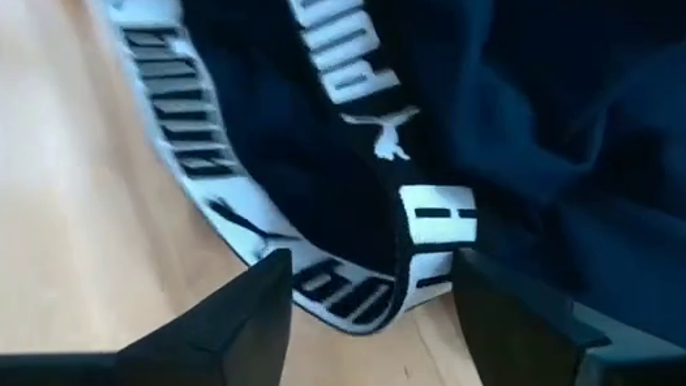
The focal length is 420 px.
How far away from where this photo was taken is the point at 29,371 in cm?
3.4

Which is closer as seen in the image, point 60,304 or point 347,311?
point 347,311

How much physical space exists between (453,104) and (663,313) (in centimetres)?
8.0

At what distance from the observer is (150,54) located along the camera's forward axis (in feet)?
0.557

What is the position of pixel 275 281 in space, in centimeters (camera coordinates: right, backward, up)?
(-1.3, -8.4, -1.8)

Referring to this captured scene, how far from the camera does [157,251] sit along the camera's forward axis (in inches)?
7.01

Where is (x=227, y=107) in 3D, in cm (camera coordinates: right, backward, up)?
(-4.5, -16.5, 3.4)

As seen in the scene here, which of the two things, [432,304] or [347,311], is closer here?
[347,311]

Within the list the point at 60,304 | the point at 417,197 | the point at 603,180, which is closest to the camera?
the point at 417,197

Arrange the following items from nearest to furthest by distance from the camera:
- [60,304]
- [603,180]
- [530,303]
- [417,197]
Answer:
[530,303], [417,197], [603,180], [60,304]

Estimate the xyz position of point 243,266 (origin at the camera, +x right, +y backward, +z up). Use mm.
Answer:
(-39, -165, -29)

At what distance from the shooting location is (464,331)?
0.320ft

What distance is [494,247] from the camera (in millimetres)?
123

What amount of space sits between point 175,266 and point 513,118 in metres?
0.139

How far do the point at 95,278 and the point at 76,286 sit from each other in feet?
0.035

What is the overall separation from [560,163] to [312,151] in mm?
80

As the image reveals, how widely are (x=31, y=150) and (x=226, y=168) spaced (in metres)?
0.133

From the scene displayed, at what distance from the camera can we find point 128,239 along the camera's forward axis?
0.184 metres

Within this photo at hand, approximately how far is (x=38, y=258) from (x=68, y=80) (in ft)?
0.316

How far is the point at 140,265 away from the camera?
0.585 feet

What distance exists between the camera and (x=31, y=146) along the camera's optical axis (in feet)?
0.714

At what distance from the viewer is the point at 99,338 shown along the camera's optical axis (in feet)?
0.571

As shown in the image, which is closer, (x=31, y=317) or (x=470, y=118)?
(x=470, y=118)
